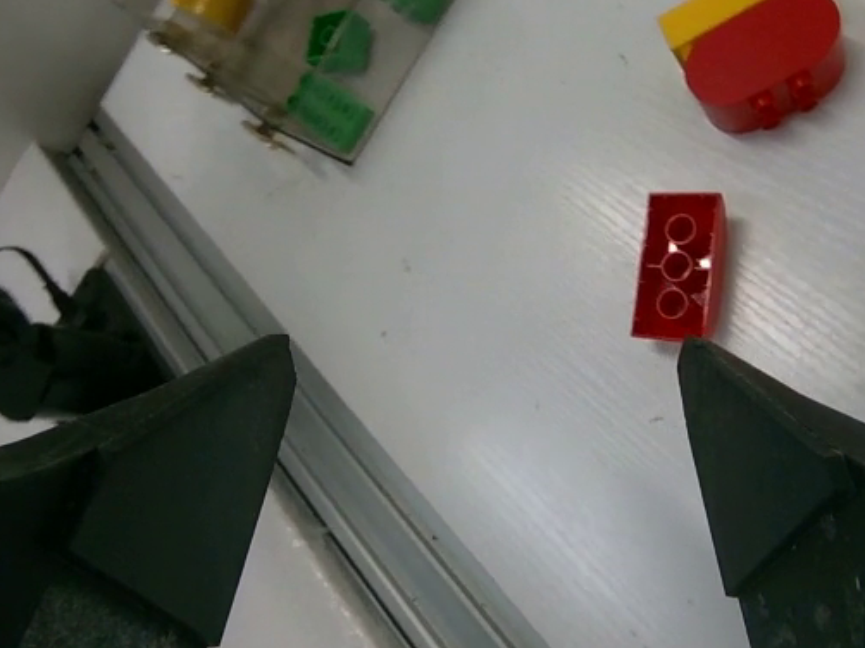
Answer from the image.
A grasp on the green brick at pixel (319,104) requires a jaw opening of about 3.1 centimetres.
From the image, the width of the red lego at pixel (679,285) is estimated at 3.3 centimetres.
Based on the photo, the length of the red lego at pixel (679,285) is estimated at 6.1 centimetres.
The red lego at pixel (679,285) appears at a camera distance of 28.2 centimetres.
